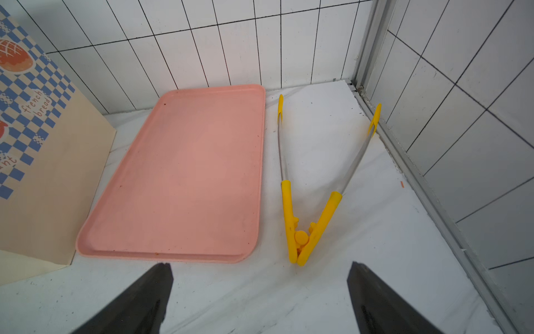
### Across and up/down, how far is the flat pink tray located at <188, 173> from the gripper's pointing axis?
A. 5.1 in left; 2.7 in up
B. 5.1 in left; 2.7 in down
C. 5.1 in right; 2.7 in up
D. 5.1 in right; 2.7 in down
B.

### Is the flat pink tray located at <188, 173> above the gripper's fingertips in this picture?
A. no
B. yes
B.

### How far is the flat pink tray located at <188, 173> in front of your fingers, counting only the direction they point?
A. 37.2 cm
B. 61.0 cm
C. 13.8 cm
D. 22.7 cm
D.

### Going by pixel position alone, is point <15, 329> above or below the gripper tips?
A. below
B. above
A.

